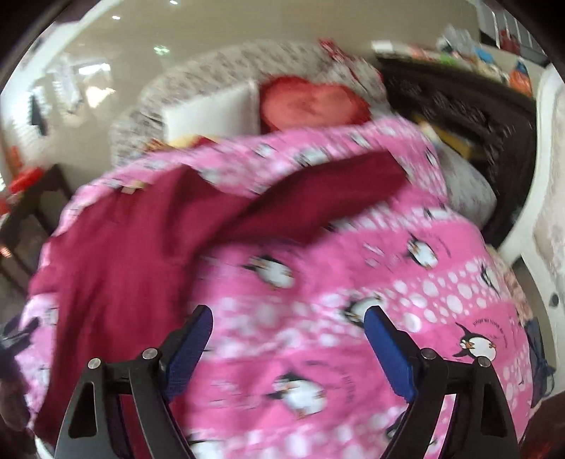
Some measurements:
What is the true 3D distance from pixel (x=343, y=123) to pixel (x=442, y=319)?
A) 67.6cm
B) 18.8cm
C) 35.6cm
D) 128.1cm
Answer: A
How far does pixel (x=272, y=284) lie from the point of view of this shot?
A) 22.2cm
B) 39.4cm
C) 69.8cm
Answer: A
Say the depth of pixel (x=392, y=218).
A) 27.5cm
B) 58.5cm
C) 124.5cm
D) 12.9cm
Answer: A
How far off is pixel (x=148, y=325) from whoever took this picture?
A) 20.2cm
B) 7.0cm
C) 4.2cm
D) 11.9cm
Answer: A
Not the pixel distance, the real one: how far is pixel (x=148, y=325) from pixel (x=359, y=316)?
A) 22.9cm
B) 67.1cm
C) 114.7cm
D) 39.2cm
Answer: A
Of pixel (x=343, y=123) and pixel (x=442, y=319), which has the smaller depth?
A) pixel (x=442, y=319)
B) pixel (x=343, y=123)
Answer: A
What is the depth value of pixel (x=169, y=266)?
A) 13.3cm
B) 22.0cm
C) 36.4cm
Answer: B
